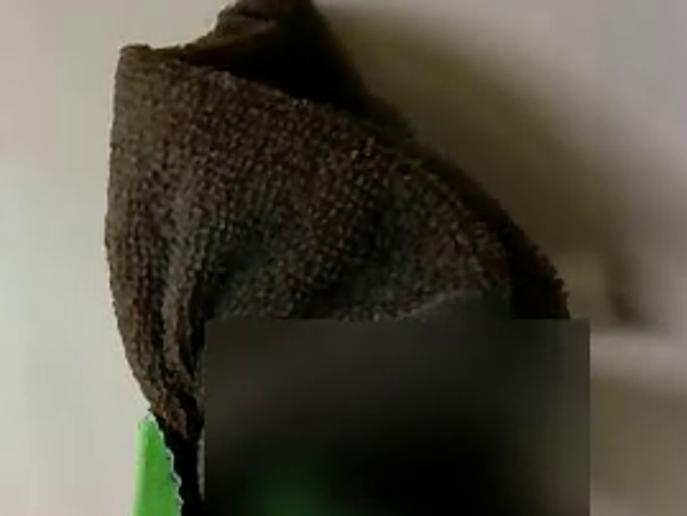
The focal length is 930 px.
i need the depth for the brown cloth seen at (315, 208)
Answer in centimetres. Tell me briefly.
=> Approximately 12.3 cm.
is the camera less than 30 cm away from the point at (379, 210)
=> Yes
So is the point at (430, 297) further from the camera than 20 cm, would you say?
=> No
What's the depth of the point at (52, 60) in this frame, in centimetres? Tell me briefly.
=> 26.2 cm, roughly.
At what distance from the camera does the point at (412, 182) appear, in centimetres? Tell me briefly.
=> 12.1 cm, roughly.
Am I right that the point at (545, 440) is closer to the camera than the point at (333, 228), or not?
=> Yes
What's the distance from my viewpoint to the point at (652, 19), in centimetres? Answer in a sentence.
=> It's 13.2 cm away.
